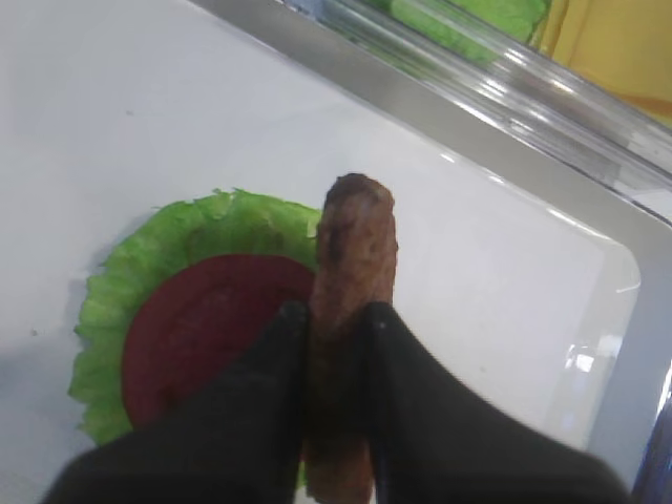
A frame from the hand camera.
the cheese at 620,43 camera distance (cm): 23.7
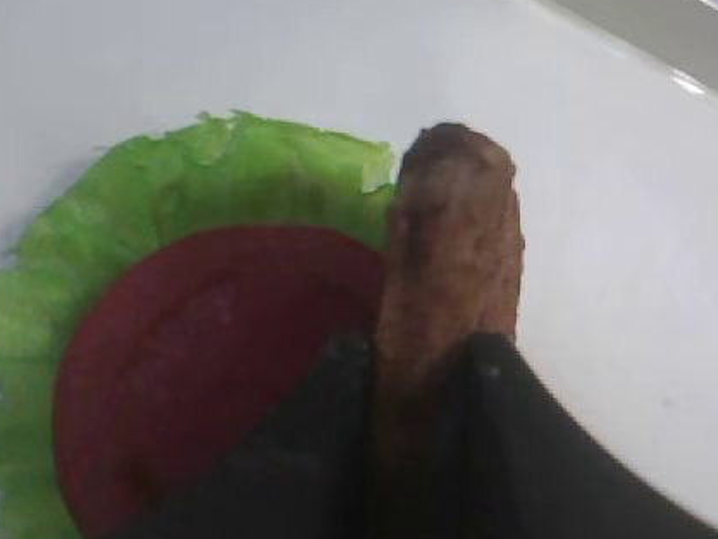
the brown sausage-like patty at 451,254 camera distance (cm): 10.8
